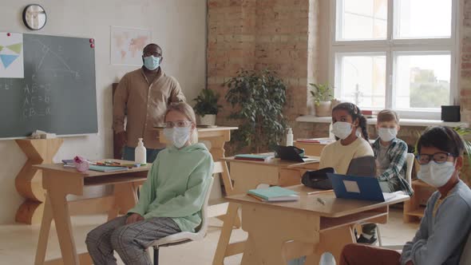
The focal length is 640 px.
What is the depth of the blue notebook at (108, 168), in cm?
402.7
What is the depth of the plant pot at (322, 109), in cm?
714.5
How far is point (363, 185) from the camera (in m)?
3.035
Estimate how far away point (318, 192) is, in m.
3.297
